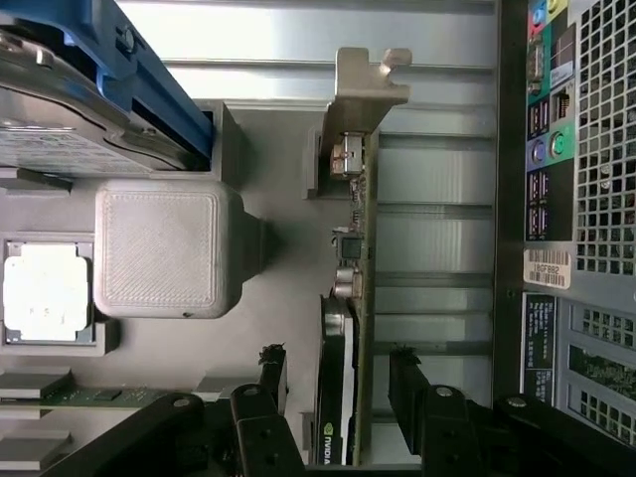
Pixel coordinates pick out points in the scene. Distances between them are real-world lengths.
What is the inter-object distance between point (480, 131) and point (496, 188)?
38mm

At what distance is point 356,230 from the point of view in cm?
15.5

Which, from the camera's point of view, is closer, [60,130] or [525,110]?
[60,130]

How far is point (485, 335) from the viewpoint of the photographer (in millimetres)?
226

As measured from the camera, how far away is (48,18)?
67 millimetres

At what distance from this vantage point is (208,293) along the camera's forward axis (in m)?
0.078

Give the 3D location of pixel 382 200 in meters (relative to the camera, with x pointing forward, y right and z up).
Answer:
(0.225, 0.037, 0.025)

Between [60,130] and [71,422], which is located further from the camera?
[71,422]

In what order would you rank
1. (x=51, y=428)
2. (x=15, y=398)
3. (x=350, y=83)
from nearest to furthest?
(x=350, y=83) < (x=15, y=398) < (x=51, y=428)

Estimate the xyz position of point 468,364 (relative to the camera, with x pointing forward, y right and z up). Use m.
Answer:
(0.226, 0.088, -0.070)

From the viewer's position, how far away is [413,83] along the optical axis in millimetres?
224

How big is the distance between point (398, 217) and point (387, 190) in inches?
0.66

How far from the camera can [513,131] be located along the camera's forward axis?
0.681 ft

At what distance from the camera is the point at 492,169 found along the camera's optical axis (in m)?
0.224

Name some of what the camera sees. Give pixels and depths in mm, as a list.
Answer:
- grey block [169,253]: 78 mm
- gpu [355,249]: 145 mm

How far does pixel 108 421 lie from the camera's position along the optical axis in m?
0.215

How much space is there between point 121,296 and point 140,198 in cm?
2.0

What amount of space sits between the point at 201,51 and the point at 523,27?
176 millimetres
